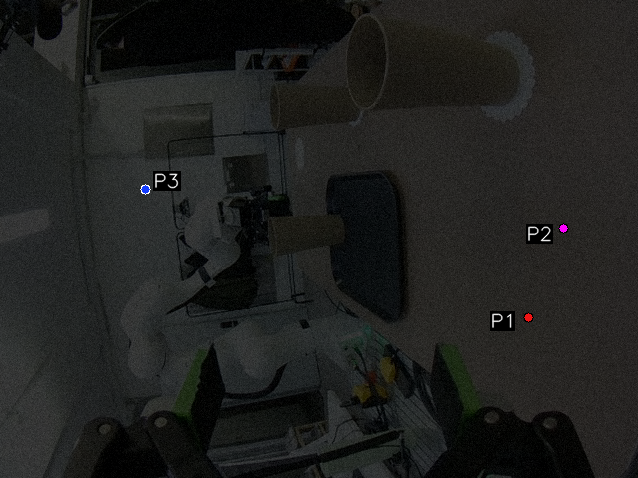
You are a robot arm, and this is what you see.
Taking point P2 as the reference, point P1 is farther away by 5.4 cm.
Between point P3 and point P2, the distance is 451.6 cm.
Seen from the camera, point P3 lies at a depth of 421.0 cm.
